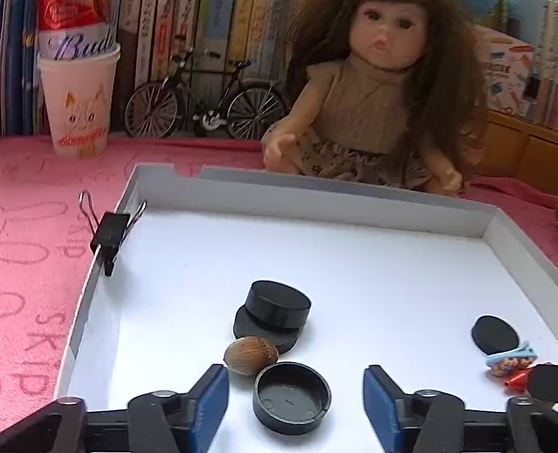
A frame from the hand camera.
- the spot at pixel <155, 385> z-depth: 0.18 m
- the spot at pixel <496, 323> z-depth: 0.25 m
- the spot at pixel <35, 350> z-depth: 0.18 m
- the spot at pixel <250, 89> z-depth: 0.44 m
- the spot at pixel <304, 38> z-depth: 0.37 m
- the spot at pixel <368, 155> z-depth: 0.40 m
